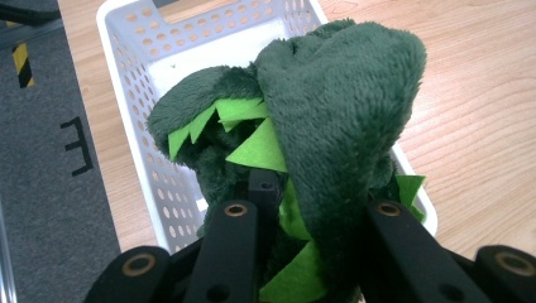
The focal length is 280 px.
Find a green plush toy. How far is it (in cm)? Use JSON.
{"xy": [300, 115], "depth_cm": 7.5}
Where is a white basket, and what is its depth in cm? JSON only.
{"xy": [157, 51], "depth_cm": 27.8}
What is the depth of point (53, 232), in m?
0.840
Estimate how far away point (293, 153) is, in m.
0.076
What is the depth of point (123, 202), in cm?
25.6
